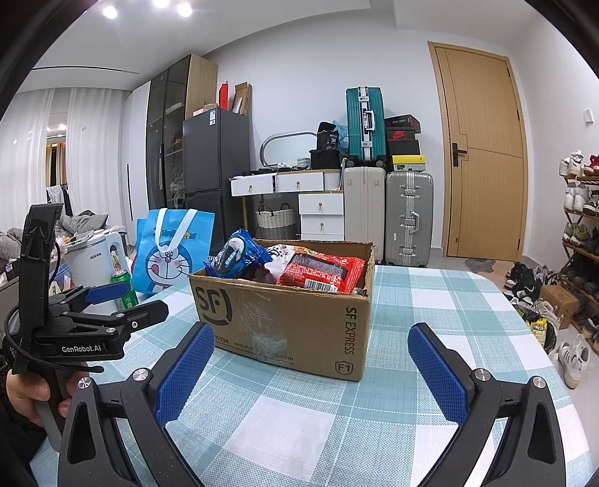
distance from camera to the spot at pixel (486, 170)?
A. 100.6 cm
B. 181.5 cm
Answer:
B
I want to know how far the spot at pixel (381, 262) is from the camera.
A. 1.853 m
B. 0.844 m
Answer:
A
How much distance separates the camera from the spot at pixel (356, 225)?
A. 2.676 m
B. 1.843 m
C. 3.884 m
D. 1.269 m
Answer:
B
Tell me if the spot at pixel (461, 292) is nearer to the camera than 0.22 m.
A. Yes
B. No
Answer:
B
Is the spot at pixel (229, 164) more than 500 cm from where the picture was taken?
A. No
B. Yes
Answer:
A
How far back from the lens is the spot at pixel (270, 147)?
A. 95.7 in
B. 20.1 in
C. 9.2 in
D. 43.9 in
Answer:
A
